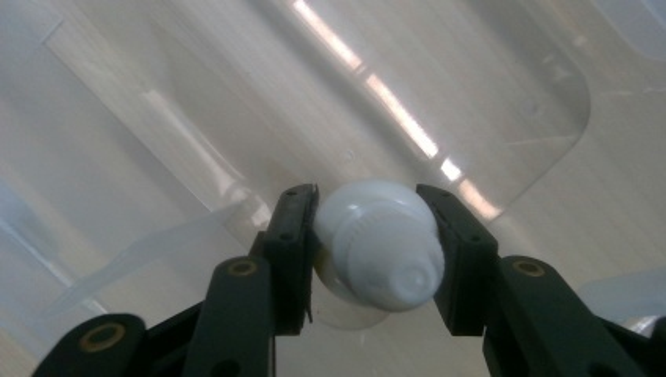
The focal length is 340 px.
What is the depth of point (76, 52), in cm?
16.2
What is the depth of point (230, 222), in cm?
17.0
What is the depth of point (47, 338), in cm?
17.7
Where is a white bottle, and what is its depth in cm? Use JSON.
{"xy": [380, 248], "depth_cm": 6.9}
